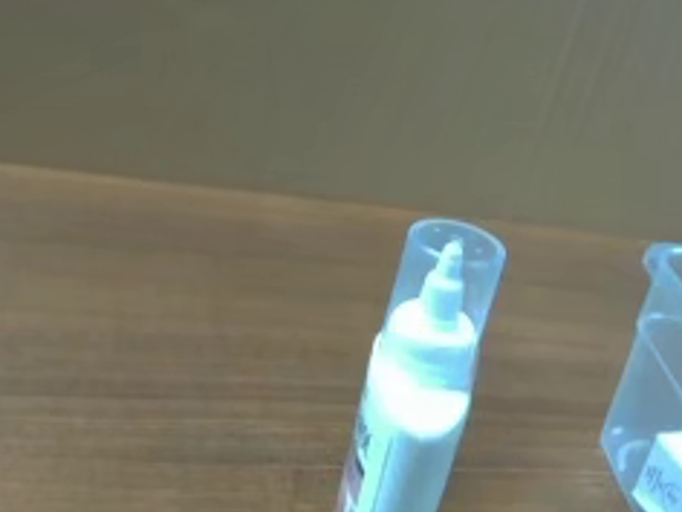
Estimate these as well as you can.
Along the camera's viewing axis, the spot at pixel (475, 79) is 0.603 m out.
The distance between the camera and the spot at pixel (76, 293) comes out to 0.462 m.
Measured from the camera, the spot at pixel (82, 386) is 0.399 m away.
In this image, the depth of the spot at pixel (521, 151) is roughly 0.633 m.
